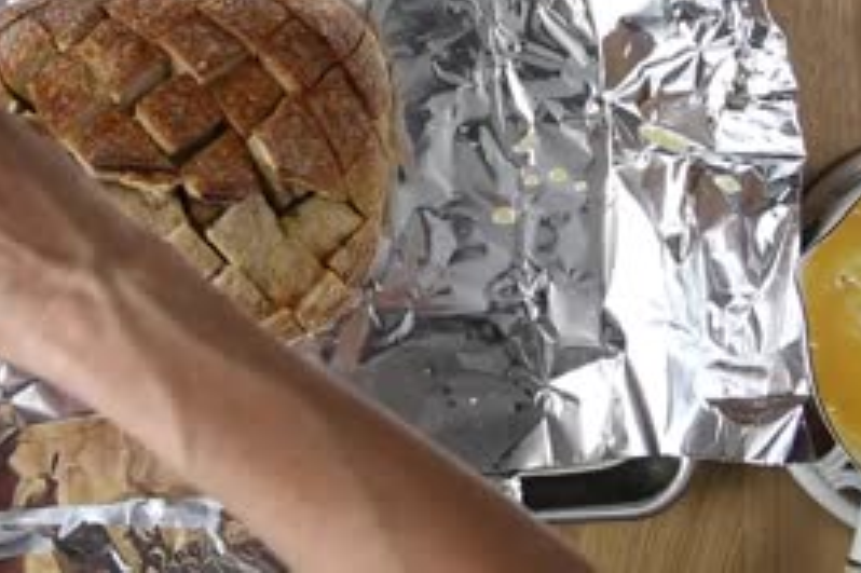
(1) distance the scored bread loaf @ (215, 124) and the baking tray @ (551, 496)
Measure in inches. Answer in a sentence.
Solution: They're about 8 inches apart.
(2) What is the distance between the camera and the baking tray @ (551, 496), in inches? Tell me briefly.
Solution: Close to 40 inches.
(3) Say the depth of the scored bread loaf @ (215, 124). Measure in inches. Tell me briefly.
Solution: Depth: 40 inches.
